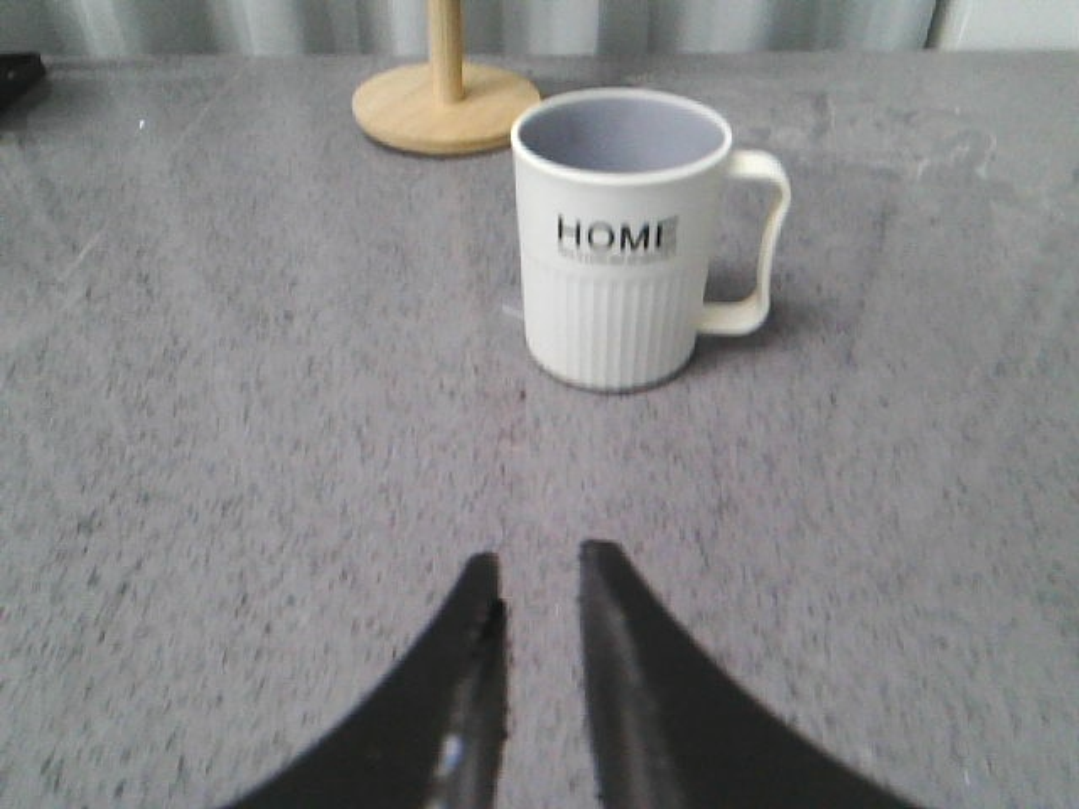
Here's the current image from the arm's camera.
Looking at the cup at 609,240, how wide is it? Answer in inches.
That'd be about 3.9 in.
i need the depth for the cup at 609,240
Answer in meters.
About 0.283 m from the camera.
